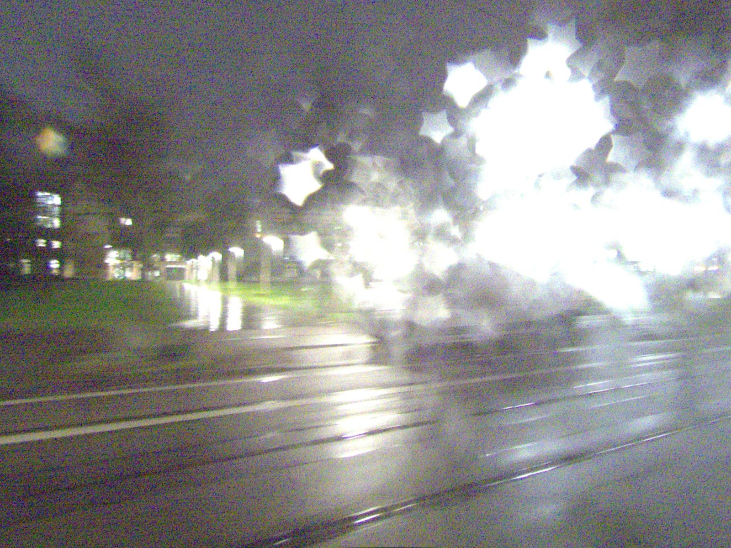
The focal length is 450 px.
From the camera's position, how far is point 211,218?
37.2 metres

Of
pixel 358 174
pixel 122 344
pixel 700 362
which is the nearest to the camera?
pixel 700 362

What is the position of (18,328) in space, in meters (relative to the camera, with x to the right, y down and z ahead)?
(-8.02, 1.21, 10.90)

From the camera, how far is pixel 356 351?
9.53 meters

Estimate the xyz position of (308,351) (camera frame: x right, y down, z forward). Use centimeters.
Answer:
(-117, 155, 938)

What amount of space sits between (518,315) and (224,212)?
3255 cm

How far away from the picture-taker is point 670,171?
16.3 meters

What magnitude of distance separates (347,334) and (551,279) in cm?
540

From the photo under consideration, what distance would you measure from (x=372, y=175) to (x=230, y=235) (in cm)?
2432

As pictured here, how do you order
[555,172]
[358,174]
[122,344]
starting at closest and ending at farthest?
[122,344] < [555,172] < [358,174]

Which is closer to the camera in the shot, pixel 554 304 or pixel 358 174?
pixel 554 304

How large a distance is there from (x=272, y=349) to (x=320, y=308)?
26.5ft

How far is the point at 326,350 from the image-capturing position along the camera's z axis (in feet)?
31.2

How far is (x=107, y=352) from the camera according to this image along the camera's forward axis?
8234 mm

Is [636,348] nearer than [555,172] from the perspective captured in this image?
Yes

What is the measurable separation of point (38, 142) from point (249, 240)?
68.7 ft

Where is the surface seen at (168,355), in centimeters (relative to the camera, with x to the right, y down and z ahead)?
(-339, 136, 800)

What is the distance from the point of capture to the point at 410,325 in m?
9.70

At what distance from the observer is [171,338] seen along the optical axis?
8640mm

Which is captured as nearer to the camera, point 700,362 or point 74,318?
point 700,362

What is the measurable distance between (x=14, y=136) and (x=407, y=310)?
18.0 m

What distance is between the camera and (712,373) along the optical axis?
690cm

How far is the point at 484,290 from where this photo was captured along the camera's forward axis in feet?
34.1
